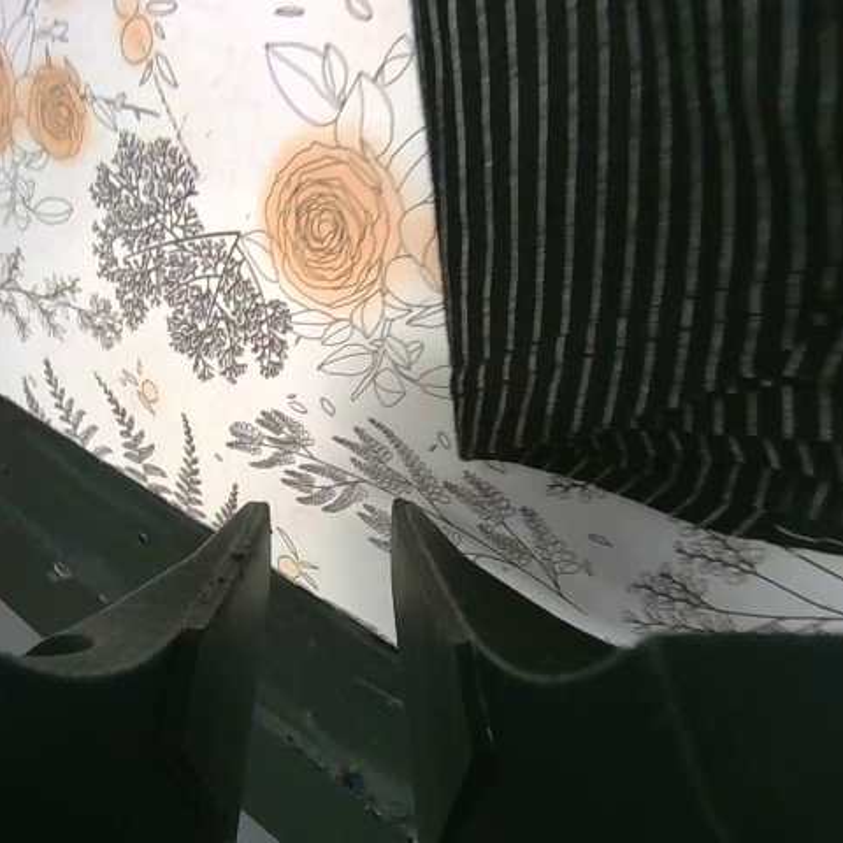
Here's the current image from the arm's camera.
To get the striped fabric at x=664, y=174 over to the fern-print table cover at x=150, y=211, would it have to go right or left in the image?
left
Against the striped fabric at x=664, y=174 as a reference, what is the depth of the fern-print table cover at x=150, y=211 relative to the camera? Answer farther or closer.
farther
